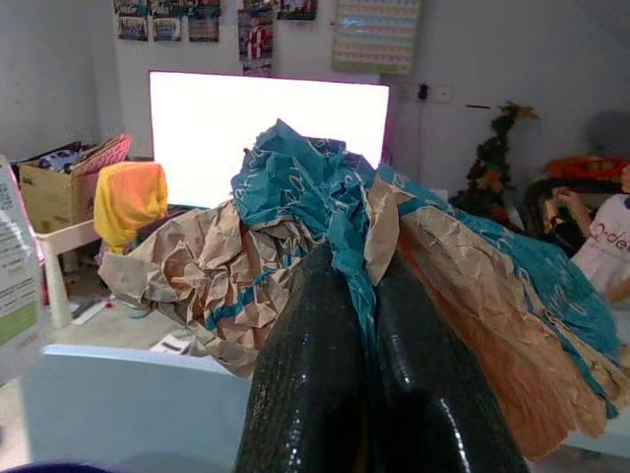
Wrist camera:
how far is the spot at pixel (558, 359) from the spot at pixel (485, 237) in real life
(A) 2.4 centimetres
(B) 6.9 centimetres
(C) 1.4 centimetres
(D) 4.1 centimetres
D
how far is the spot at pixel (136, 399) from the spot at pixel (612, 399) in real life
(A) 89.2 centimetres
(B) 52.6 centimetres
B
how far is the spot at pixel (377, 244) from the spot at pixel (324, 168) in real life
(A) 20.0 centimetres
(B) 9.4 centimetres
(C) 4.4 centimetres
C
